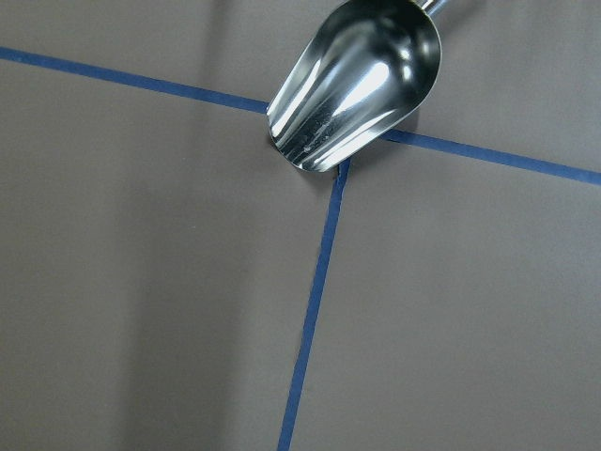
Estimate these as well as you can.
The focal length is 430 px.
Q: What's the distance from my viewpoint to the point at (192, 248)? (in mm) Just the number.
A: 369
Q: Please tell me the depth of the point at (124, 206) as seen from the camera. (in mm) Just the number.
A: 368
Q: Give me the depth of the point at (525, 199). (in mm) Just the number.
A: 369
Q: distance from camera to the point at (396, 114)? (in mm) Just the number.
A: 336
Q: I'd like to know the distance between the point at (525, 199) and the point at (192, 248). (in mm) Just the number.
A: 285
